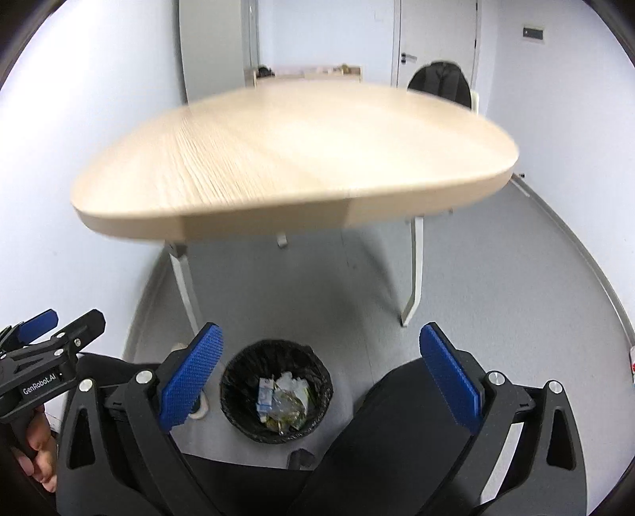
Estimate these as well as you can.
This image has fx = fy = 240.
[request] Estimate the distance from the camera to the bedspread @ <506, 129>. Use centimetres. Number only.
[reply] Not found.
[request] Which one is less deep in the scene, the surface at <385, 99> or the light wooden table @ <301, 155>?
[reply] light wooden table @ <301, 155>
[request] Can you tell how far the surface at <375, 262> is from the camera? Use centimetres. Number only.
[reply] 110.6
